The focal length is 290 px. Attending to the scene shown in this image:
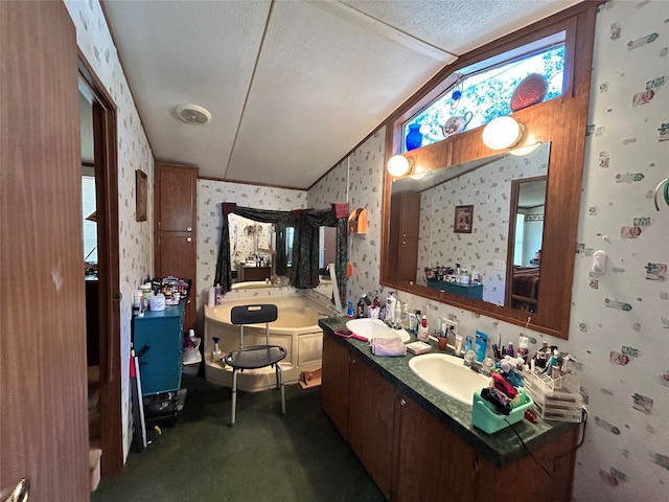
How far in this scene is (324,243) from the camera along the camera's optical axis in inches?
130

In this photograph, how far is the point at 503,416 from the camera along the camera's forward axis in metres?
1.00

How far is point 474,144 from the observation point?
1.64 m

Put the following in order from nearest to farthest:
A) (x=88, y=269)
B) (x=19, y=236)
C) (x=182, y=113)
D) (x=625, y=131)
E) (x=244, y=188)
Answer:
(x=19, y=236), (x=625, y=131), (x=182, y=113), (x=88, y=269), (x=244, y=188)

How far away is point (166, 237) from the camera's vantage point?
289cm

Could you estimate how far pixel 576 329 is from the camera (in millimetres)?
1218

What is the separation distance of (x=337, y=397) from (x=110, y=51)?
2.37 m

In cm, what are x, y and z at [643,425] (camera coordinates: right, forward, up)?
(112, 104, -63)

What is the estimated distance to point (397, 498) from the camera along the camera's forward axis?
1412 mm

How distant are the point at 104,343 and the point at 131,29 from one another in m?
1.60

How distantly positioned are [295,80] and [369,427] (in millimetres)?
2107

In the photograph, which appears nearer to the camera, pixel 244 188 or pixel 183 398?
pixel 183 398

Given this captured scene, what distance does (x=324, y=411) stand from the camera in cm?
222

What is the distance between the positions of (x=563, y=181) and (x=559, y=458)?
1.14m

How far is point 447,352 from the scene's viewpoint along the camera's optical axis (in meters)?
1.67

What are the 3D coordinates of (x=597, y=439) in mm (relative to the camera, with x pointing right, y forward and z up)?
(1053, 1147, -756)

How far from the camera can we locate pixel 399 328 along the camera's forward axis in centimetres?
201

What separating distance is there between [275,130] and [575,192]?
6.56ft

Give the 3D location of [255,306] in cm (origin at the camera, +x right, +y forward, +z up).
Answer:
(-66, 239, -47)

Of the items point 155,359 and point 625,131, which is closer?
point 625,131

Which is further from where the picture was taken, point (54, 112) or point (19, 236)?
point (54, 112)

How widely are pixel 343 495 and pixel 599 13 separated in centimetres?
253

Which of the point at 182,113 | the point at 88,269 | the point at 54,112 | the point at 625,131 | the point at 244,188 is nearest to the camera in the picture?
the point at 54,112
